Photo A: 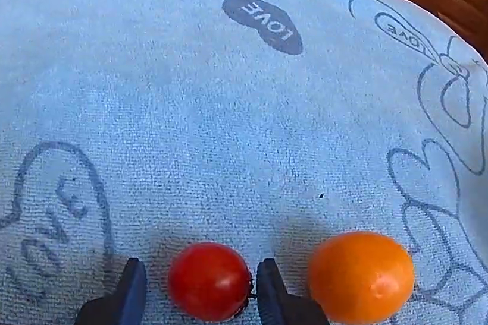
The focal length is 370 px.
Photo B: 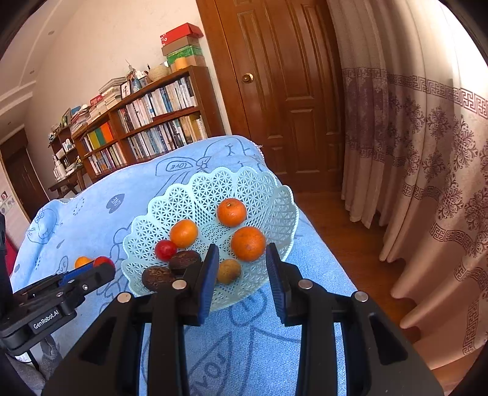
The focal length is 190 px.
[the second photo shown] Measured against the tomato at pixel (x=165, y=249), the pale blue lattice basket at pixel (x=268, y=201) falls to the right in the image.
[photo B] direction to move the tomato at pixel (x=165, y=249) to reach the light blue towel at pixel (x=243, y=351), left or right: right
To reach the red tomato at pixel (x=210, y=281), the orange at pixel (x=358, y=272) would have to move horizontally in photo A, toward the left.
